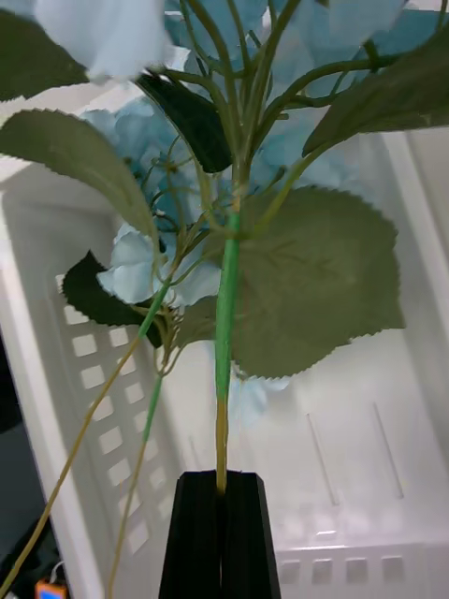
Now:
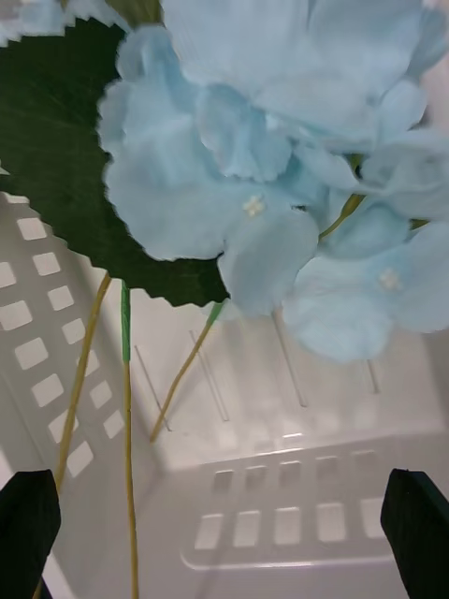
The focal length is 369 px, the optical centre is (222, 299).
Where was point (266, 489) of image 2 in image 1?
[300, 584]
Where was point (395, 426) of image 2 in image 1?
[421, 533]
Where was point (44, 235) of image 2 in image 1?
[126, 341]
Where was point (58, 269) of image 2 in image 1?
[134, 368]
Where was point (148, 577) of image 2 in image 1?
out of view
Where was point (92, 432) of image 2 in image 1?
[149, 513]
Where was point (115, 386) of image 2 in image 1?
[170, 471]
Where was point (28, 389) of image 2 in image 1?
[106, 471]
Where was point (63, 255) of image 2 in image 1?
[138, 357]
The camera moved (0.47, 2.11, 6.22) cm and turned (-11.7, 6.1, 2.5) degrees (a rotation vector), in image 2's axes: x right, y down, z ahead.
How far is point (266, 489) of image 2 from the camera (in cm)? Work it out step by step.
Same point in image 1: (300, 584)
Lens distortion: too large to triangulate
Estimated depth ≈ 24.6 cm
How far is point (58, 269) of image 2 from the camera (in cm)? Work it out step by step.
Same point in image 1: (134, 368)
Lens distortion: small
Corrected for the turn = (134, 368) rotated by (11.7, -6.1, -2.5) degrees = (95, 297)
Shift in x = 95 − 58 = 37 px
Pixels from centre = 95 − 222 = -127 px
Depth = (focal length × move right − pixels from centre × move ahead) ÷ shift = (369 × 0.47 − (-127) × 6.22) ÷ 37 = (173.43 − (-789.94)) ÷ 37 = 963.37 ÷ 37 = 26.0 cm
